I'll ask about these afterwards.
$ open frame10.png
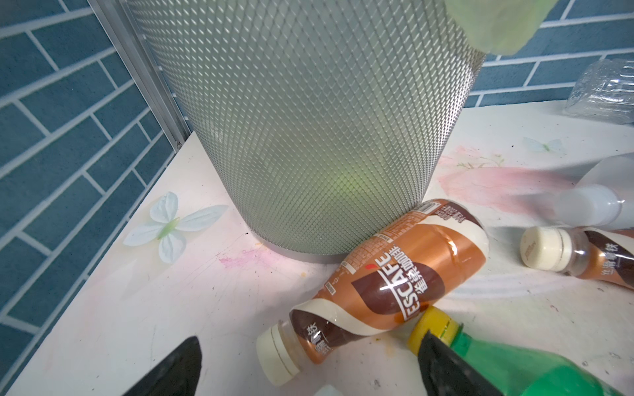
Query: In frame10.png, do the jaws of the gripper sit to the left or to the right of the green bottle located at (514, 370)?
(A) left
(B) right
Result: (A) left
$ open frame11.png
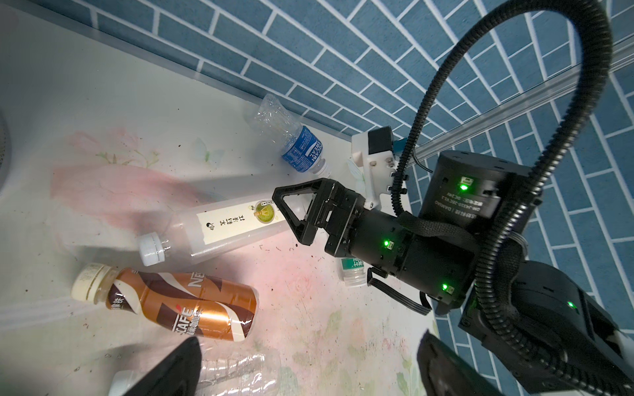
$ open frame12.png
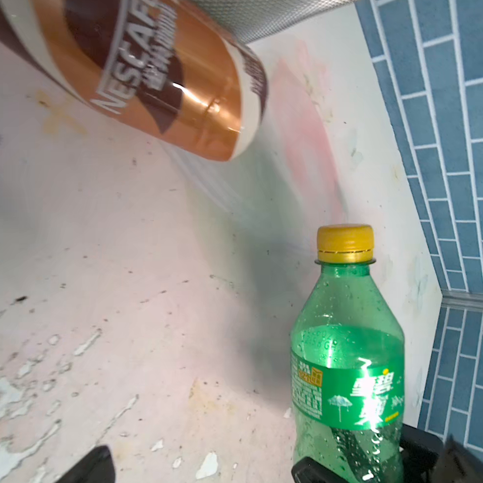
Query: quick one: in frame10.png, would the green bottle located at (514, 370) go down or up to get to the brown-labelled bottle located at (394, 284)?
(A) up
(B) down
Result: (A) up
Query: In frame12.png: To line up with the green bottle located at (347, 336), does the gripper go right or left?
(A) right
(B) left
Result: (A) right
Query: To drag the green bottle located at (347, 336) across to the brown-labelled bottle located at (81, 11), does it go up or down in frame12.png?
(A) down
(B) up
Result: (B) up
